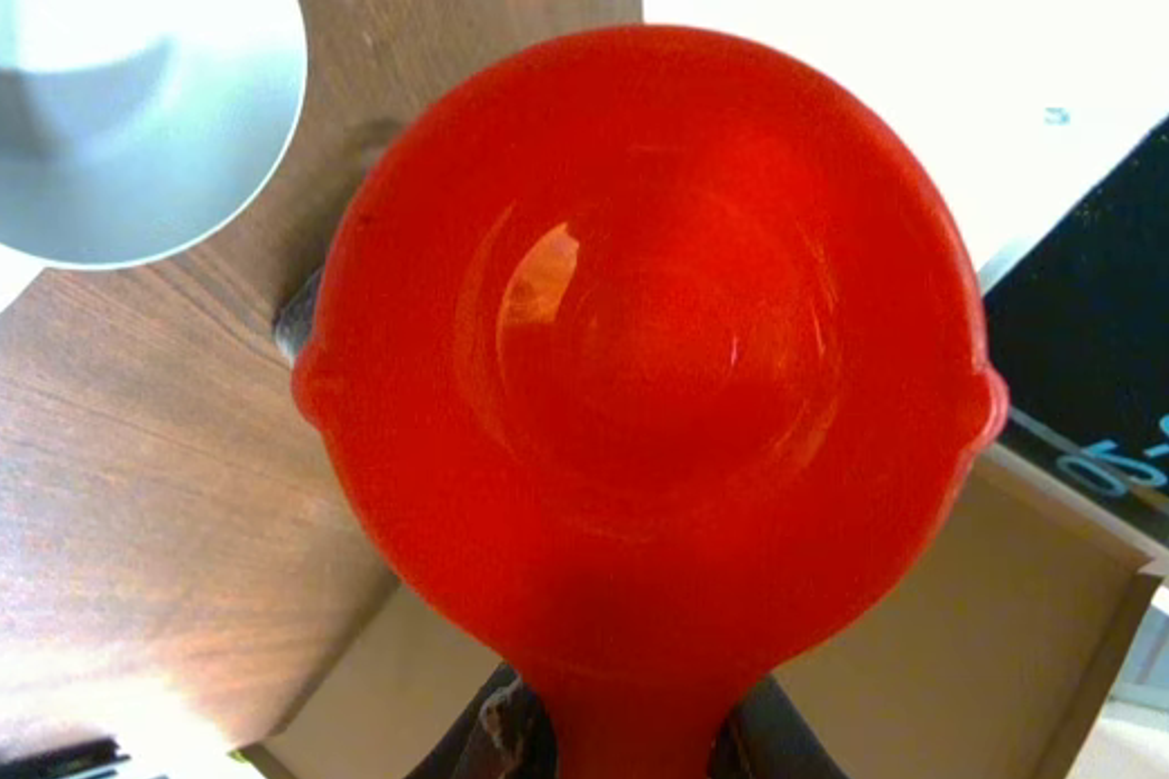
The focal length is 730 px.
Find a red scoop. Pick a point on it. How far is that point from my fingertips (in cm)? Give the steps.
Where the fingertips would meet: pixel (643, 663), depth ≈ 9.5 cm
Red scoop: pixel (651, 393), depth ≈ 8.5 cm
Forward = object depth − fingertip depth = 8.5 − 9.5 = -1.0 cm
Right of the fingertips ≈ 0.1 cm
Down from the fingertips ≈ -3.5 cm
Straight-line distance = √(forward² + right² + down²) = √((-1.0)² + 0.1² + (-3.5)²) = 3.6 cm
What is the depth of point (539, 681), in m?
0.074
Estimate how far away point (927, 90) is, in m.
0.530
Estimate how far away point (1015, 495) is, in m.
0.963
